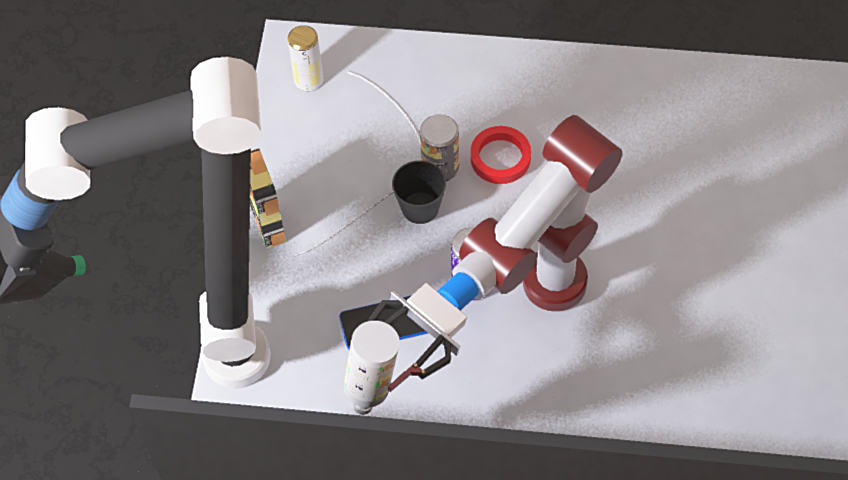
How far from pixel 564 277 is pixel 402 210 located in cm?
31.3

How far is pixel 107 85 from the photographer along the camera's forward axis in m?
3.912

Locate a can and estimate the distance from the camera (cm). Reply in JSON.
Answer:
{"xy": [305, 58], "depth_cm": 291.0}

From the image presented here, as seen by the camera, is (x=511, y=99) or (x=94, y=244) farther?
(x=94, y=244)

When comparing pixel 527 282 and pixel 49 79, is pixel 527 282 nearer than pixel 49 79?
Yes

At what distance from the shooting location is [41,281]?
2430 millimetres

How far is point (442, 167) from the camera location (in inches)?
112.31

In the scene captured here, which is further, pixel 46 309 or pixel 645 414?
pixel 46 309

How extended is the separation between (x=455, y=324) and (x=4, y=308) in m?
1.510

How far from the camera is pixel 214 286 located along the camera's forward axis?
2471mm

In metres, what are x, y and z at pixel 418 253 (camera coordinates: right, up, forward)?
(-0.009, -0.023, 2.831)

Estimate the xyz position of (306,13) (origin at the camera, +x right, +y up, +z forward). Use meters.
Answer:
(-0.282, 0.544, 4.002)

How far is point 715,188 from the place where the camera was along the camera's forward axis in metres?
2.879

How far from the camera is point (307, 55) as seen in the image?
9.528ft

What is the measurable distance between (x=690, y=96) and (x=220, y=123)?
116.8cm

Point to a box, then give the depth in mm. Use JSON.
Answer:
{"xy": [265, 202], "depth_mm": 2719}

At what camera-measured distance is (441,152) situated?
9.223 feet

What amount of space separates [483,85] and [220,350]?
2.402 ft

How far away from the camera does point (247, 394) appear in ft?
8.889
